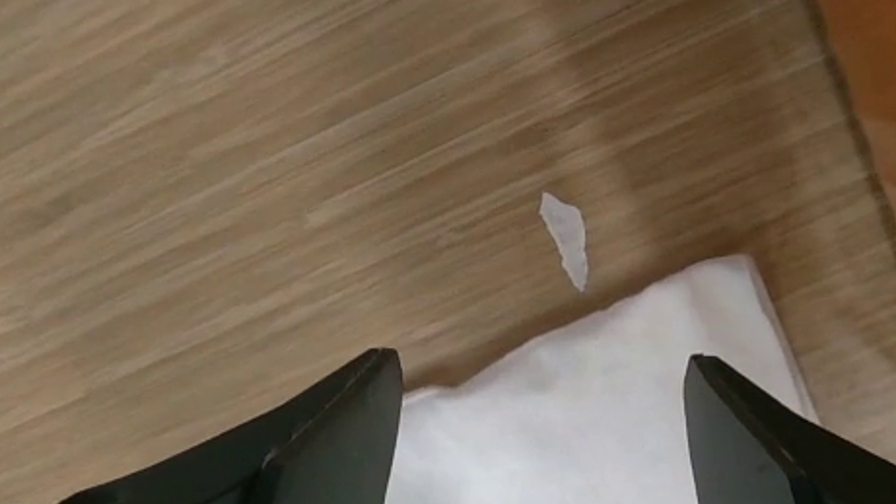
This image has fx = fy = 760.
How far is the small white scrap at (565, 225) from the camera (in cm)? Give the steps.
True size: about 2.5 cm
Edges: (552, 195), (588, 275)
Apparent size = sqrt((588 - 552)^2 + (275 - 195)^2) = 88 px
Distance = focal length * true size / apparent size = 760 * 2.5 / 88 = 21.6 cm
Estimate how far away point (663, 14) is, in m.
0.201
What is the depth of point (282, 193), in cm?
21.8
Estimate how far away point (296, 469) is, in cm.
9.1
